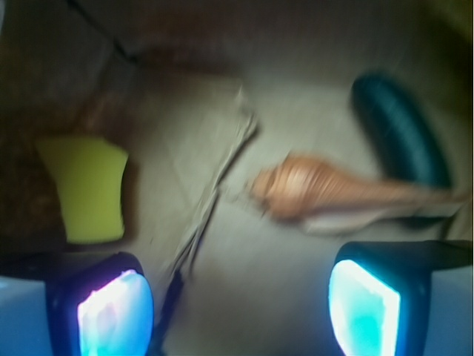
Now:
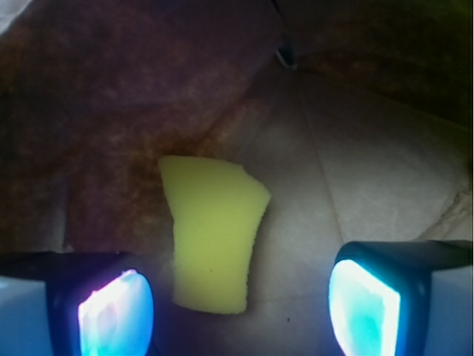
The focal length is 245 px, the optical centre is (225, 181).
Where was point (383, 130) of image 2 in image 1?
[195, 98]
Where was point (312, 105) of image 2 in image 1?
[151, 89]
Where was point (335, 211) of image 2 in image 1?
[172, 159]
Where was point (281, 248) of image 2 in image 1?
[141, 193]
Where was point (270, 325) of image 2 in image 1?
[142, 246]
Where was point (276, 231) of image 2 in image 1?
[137, 182]
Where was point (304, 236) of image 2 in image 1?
[155, 181]
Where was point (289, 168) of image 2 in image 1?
[140, 137]
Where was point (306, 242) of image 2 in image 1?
[157, 184]
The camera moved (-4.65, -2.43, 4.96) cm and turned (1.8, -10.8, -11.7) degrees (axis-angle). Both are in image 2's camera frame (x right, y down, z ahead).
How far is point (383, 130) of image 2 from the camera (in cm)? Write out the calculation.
Same point in image 1: (195, 98)
Lens distortion: too large to triangulate
Depth by eye ≈ 10.0 cm
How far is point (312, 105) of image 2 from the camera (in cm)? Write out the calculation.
Same point in image 1: (151, 89)
Lens distortion: small
Corrected for the turn = (151, 89) rotated by (-1.8, 10.8, 11.7) degrees = (218, 92)
Parallax in x = 218 − 312 = -94 px
Pixels from centre = 218 − 225 = -7 px
Depth = (focal length × move right − pixels from centre × move ahead) ÷ parallax = (245 × (-4.65) − (-7) × 4.96) ÷ (-94) = (-1139.25 − (-34.72)) ÷ (-94) = -1104.53 ÷ (-94) = 11.8 cm
